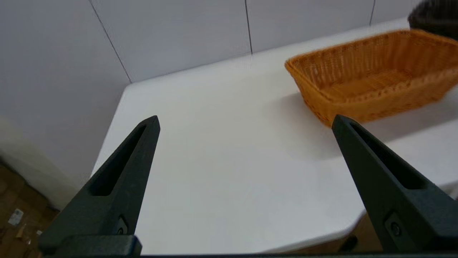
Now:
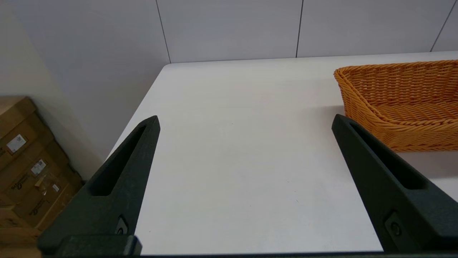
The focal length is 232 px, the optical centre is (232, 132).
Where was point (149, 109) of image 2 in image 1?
[118, 134]
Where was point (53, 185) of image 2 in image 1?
[37, 231]
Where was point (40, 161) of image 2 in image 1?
[16, 210]
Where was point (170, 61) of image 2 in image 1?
[130, 80]
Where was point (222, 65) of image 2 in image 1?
[183, 75]
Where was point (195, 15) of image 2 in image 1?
[145, 33]
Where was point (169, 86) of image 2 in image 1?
[134, 107]
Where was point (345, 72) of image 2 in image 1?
[294, 62]
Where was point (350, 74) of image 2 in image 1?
[299, 62]
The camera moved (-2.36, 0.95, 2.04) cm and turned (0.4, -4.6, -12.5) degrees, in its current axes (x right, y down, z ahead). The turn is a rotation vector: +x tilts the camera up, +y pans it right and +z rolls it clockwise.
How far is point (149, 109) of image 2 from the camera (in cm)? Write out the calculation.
Same point in image 1: (118, 134)
Lens distortion: small
Without the rotation = (118, 134) rotated by (-0.4, 4.6, 12.5) degrees = (142, 114)
Parallax in x = 142 - 149 = -7 px, too small to triangulate
Depth ≈ 52.1 cm
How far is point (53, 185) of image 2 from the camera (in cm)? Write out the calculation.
Same point in image 1: (37, 231)
Lens distortion: small
Without the rotation = (37, 231) rotated by (-0.4, 4.6, 12.5) degrees = (51, 187)
Parallax in x = 51 - 53 = -2 px, too small to triangulate
Depth ≈ 93.6 cm
